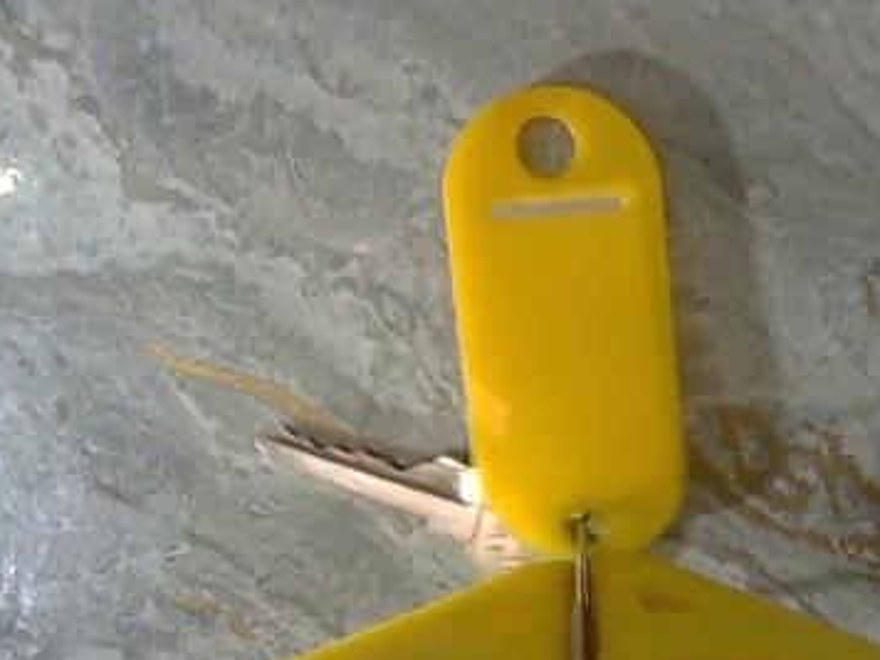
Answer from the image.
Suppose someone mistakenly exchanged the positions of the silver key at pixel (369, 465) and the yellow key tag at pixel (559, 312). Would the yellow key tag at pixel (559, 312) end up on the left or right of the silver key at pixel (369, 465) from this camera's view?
Left.
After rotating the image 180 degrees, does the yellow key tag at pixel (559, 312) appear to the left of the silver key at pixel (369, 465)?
Yes.
